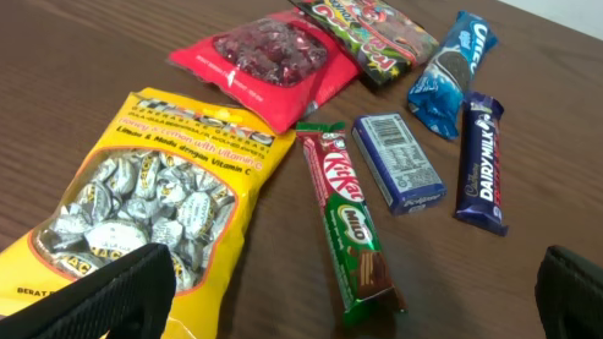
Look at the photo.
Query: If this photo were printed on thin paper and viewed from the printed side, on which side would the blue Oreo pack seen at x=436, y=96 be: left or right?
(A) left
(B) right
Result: B
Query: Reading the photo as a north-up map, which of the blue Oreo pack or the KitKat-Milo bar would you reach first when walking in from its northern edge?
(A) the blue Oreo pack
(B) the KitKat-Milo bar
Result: A
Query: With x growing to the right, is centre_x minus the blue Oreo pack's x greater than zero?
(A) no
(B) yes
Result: A
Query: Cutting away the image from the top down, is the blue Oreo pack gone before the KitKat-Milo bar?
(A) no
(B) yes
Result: B
